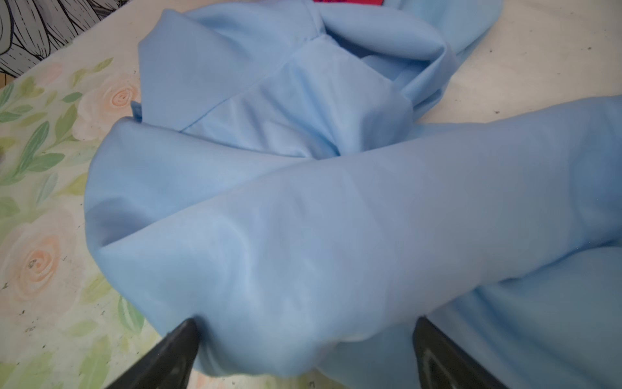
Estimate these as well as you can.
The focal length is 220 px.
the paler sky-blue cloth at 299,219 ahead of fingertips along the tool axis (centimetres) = 1.2
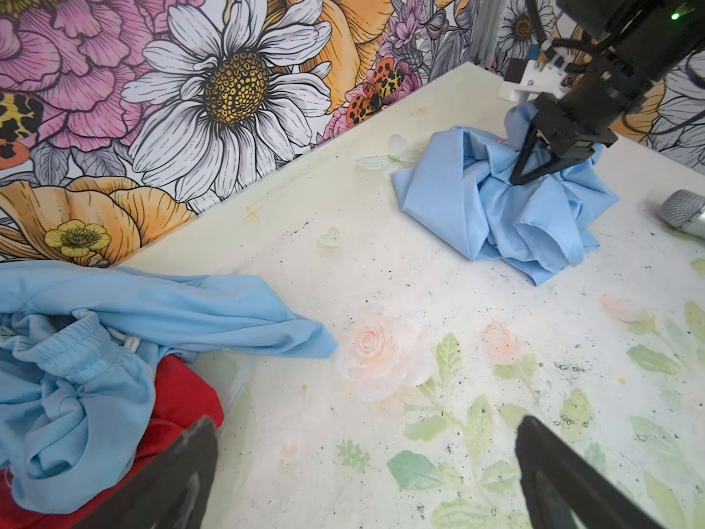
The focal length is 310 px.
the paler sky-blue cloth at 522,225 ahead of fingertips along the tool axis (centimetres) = 28.6
